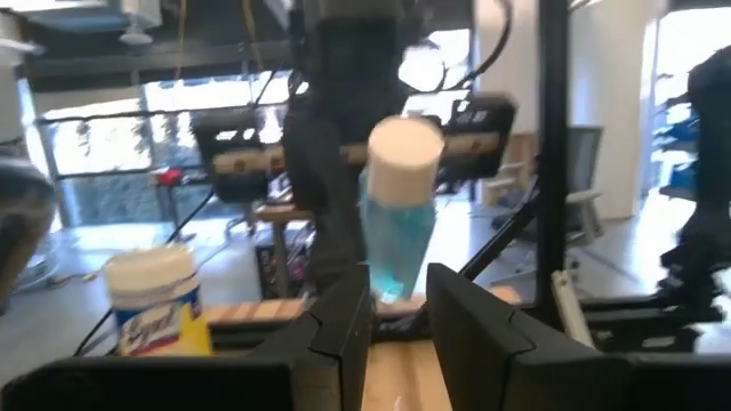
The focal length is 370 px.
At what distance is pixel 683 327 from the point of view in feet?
1.968

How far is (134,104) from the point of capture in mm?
4563

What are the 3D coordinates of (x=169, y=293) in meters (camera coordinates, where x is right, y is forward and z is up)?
(-0.252, 0.467, -0.108)

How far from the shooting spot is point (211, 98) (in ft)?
14.837

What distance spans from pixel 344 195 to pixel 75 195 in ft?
19.551

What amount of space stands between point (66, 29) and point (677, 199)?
6.999 m

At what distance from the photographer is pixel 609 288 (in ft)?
8.198

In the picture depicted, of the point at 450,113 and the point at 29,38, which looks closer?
the point at 450,113

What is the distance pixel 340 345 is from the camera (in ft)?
0.200

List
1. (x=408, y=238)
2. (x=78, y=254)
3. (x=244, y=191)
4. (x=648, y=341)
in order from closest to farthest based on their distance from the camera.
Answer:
(x=408, y=238), (x=244, y=191), (x=648, y=341), (x=78, y=254)

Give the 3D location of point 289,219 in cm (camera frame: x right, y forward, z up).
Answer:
(-40.5, 191.5, -5.6)

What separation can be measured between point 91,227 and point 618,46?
6574 millimetres

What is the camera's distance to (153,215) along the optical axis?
15.527 feet

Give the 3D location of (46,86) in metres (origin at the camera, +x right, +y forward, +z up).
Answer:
(-3.991, 4.541, 1.525)

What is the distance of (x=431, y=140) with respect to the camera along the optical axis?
11.4 cm

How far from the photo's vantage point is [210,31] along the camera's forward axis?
14.284 feet

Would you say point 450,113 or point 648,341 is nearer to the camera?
point 450,113

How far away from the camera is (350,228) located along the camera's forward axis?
171mm

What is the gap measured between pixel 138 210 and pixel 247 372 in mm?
5557

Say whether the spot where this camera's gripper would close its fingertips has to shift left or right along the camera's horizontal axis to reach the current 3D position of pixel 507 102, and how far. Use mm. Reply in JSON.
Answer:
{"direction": "right", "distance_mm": 71}

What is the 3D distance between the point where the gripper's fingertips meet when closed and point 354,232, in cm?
6.2

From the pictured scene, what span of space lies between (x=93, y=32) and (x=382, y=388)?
18.427ft

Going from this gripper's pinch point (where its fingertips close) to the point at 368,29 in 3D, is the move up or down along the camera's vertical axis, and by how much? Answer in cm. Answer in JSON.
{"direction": "up", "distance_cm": 11.0}

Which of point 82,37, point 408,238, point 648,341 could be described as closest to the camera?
point 408,238

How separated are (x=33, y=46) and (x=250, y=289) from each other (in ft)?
13.684

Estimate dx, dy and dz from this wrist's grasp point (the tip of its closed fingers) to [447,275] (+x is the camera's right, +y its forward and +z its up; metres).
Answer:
(0.010, -0.015, 0.002)

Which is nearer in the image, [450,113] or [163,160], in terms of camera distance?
[450,113]
